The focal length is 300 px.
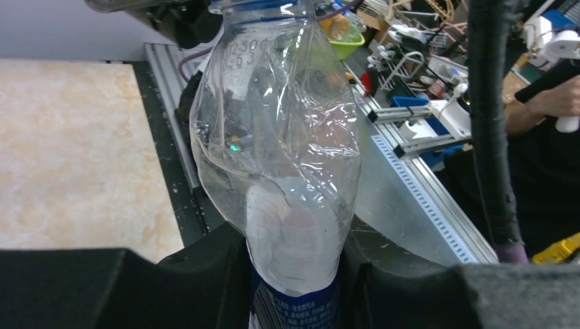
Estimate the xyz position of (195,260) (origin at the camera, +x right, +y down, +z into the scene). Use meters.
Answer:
(-0.024, 0.023, 0.071)

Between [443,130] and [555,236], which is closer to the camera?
[555,236]

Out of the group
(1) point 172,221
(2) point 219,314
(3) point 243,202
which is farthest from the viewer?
(1) point 172,221

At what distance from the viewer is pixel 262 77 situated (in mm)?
81

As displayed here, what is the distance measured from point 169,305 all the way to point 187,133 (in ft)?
1.744

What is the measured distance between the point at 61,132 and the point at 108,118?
72mm

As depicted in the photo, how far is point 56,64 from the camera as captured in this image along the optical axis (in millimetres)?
538

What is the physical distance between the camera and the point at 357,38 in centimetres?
92.8

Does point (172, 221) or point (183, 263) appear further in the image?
point (172, 221)

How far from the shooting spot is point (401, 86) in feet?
8.524

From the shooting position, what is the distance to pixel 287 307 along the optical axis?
84 millimetres

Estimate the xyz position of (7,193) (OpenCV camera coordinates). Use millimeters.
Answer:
(-375, 38, 381)

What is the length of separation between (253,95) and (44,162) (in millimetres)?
490

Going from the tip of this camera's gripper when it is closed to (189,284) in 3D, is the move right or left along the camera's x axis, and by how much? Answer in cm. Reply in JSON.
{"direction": "left", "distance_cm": 1.6}

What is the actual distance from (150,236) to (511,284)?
1.494 feet

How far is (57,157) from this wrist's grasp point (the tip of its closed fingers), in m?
0.454

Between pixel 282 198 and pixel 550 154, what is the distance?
0.949m

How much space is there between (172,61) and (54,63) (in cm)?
21.1

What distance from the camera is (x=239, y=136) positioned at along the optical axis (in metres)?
0.082

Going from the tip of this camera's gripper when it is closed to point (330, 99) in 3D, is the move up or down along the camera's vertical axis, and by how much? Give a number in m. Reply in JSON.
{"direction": "up", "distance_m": 0.038}

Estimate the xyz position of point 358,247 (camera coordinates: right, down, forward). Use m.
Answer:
(0.019, 0.024, 0.087)

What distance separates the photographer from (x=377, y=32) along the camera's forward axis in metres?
3.051

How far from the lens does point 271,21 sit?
0.080m

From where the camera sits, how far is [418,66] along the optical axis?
8.560 feet

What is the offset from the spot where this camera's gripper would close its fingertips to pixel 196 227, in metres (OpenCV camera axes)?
(-0.152, 0.078, 0.309)

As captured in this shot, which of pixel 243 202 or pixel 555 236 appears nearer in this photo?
pixel 243 202

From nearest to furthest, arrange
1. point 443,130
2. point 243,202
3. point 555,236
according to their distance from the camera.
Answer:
point 243,202 → point 555,236 → point 443,130
